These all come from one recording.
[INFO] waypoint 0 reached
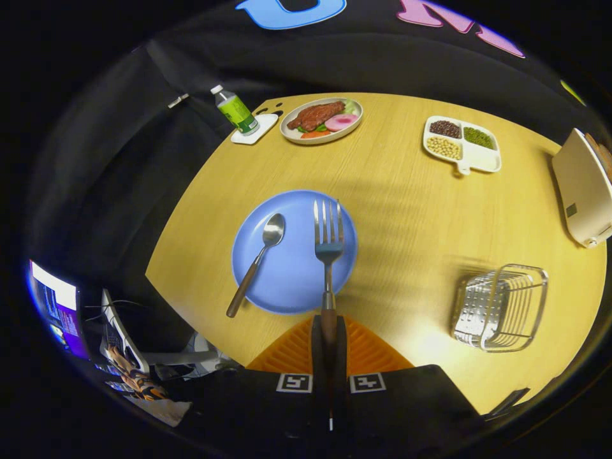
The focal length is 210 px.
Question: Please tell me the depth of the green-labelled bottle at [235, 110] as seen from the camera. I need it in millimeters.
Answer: 465 millimetres.

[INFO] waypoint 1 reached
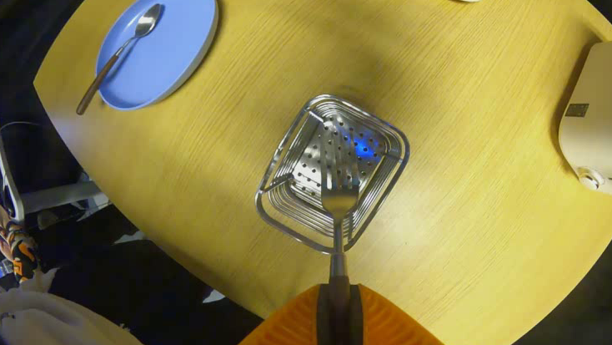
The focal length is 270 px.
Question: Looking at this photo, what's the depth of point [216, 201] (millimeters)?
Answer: 298 millimetres.

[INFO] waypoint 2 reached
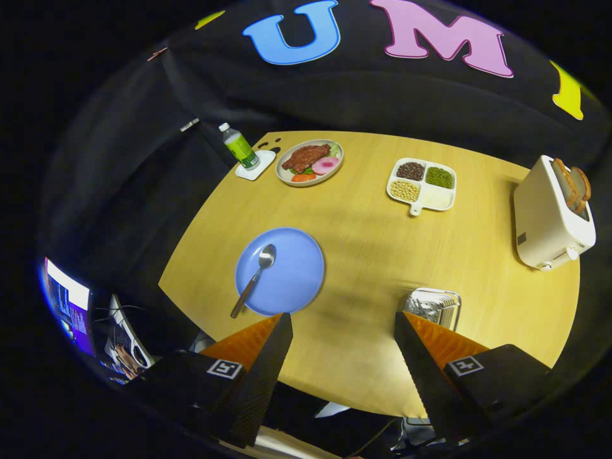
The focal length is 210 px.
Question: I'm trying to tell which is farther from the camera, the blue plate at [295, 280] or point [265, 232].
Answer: Point [265, 232].

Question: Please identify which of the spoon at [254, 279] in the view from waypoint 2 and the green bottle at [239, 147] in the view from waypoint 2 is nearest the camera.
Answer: The spoon.

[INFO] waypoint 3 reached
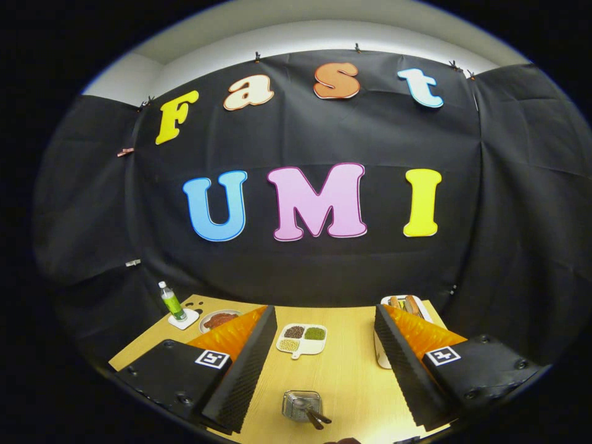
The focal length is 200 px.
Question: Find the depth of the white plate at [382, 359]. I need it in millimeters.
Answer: 364 millimetres.

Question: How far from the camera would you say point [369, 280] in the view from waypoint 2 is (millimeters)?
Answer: 361 millimetres.

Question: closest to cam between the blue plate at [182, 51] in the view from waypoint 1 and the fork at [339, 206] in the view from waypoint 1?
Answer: The fork.

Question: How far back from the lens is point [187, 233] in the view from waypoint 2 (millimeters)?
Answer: 652 millimetres.

